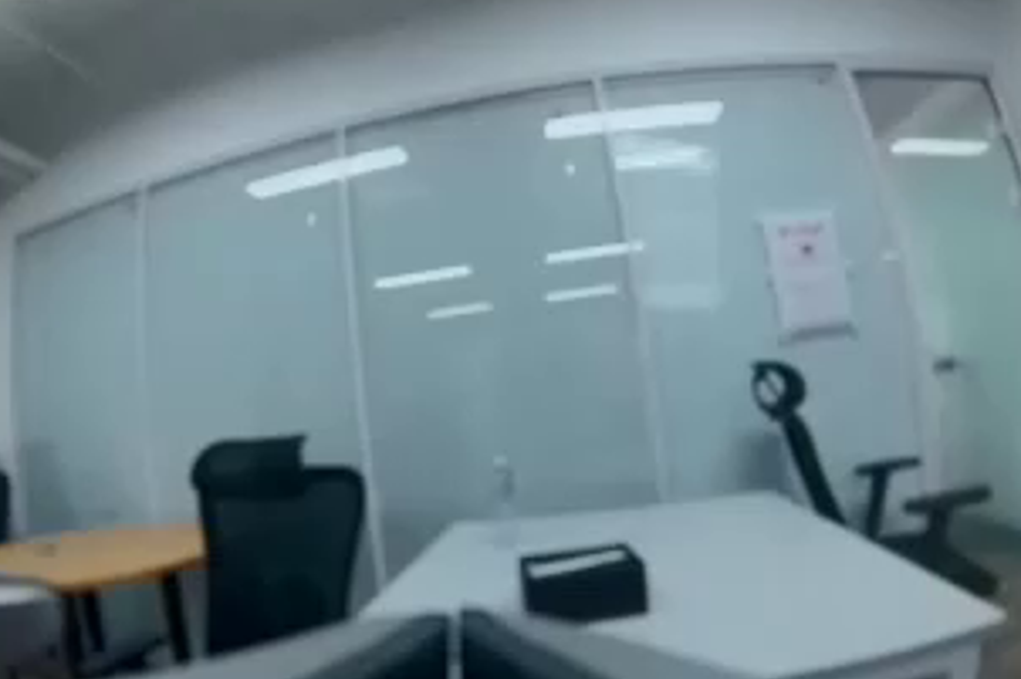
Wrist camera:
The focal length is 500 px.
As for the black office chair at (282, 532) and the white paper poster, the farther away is the white paper poster.
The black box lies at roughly 75.8 centimeters from the camera.
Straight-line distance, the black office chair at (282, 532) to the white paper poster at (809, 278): 196.3 centimeters.
